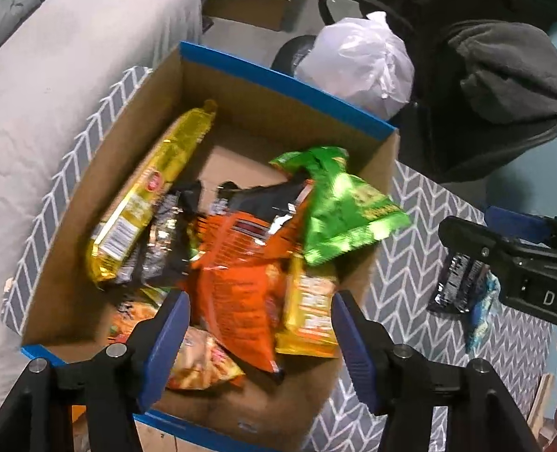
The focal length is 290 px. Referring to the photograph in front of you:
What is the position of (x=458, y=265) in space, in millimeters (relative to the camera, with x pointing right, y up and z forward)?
(243, -54, 327)

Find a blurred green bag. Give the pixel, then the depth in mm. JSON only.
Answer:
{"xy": [340, 204], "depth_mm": 200}

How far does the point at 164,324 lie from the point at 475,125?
627 mm

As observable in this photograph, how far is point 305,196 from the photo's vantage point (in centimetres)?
19.3

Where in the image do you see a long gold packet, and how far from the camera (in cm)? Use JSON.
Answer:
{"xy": [149, 195], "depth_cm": 23.1}

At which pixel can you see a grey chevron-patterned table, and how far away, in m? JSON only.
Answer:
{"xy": [414, 242], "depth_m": 0.344}

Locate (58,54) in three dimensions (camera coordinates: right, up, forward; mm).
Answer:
(-633, 503, 533)

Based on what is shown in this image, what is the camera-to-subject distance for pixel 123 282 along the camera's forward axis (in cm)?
20.3

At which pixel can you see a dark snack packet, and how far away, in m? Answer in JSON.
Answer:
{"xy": [459, 284], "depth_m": 0.324}

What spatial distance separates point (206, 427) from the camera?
176 mm

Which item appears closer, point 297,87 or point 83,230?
point 83,230

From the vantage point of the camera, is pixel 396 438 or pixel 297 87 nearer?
pixel 396 438

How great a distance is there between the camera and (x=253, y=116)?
29.3 centimetres

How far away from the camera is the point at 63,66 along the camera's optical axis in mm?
532

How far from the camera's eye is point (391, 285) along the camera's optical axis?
12.75 inches

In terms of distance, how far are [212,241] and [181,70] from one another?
0.182 meters

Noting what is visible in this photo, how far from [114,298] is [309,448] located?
0.908 feet

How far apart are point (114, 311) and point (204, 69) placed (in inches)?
10.25

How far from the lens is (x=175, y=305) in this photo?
102 mm

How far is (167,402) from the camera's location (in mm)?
191

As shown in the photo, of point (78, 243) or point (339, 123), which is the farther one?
point (339, 123)

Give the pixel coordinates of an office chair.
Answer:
(494,92)

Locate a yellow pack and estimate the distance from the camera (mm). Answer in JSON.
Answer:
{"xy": [309, 316], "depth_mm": 194}
